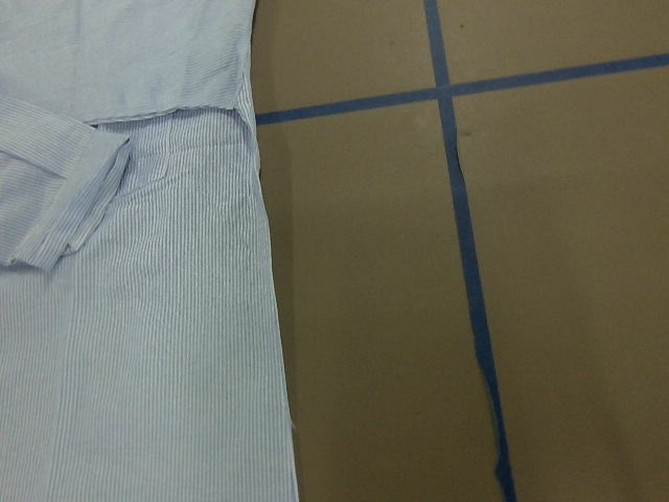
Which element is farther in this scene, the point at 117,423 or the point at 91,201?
the point at 91,201

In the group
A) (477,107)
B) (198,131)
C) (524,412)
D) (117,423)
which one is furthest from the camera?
(198,131)

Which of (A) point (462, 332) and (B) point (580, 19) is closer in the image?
(A) point (462, 332)

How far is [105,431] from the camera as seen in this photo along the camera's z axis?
0.310 m

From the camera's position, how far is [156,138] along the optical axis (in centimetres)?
38.0

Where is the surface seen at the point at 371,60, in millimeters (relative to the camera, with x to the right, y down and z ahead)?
(27, -145, 371)

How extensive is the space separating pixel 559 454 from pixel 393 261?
0.145 metres

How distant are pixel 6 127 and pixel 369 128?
296mm

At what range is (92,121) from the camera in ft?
1.286

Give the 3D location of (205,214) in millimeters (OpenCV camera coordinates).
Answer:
(-94, -25, 350)

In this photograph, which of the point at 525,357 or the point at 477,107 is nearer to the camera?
the point at 525,357

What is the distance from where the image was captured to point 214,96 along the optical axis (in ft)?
1.227

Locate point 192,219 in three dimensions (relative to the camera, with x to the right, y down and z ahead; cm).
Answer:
(-10.3, -2.2, 34.9)

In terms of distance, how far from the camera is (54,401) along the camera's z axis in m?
0.322

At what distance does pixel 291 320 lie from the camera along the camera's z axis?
1.034 feet

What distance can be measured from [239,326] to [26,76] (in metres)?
0.309

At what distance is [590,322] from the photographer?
28.6cm

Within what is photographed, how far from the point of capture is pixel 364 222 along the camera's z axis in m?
0.329

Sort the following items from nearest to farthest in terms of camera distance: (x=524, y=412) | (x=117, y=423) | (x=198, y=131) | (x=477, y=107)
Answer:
(x=524, y=412), (x=117, y=423), (x=477, y=107), (x=198, y=131)

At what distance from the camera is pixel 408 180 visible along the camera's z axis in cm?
33.3

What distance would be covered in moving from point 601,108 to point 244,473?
0.331 meters

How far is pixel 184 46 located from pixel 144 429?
0.298 metres

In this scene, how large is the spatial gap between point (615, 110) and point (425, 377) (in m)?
0.220
